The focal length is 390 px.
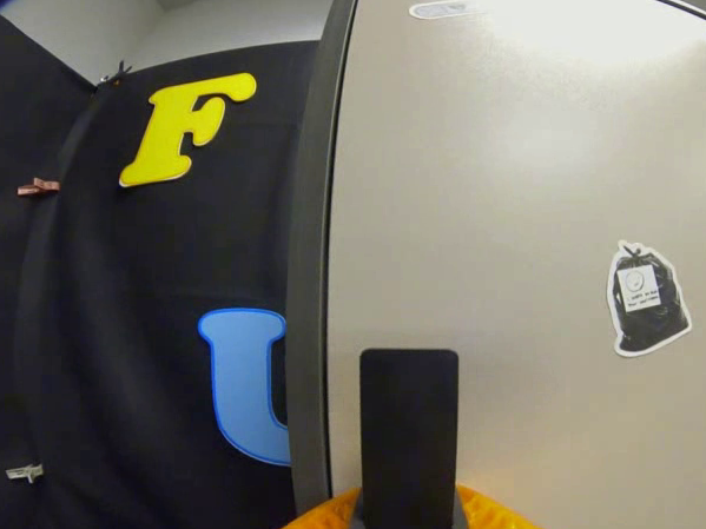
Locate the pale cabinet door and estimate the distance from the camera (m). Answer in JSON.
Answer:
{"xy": [589, 238], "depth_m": 0.132}

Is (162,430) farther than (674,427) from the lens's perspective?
Yes

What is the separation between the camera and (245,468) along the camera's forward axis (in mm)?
578

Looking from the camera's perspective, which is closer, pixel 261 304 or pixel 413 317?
pixel 413 317

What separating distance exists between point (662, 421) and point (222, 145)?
0.804 meters

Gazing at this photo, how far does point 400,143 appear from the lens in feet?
0.504

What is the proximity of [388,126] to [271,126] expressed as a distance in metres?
0.639

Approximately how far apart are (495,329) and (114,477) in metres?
0.857

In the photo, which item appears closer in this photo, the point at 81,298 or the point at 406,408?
the point at 406,408

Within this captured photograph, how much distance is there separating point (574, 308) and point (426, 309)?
2.24 inches

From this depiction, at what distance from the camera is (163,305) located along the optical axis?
0.667 metres

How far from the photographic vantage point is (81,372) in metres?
0.614

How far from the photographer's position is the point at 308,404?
0.142 m

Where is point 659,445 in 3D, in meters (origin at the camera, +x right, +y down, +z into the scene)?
(0.127, 0.082, 0.106)

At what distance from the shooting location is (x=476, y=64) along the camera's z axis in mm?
158

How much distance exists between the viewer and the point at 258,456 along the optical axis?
0.578 meters

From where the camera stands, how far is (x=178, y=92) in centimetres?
75.2

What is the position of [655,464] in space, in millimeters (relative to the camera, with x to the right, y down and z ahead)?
(126, 93, 103)
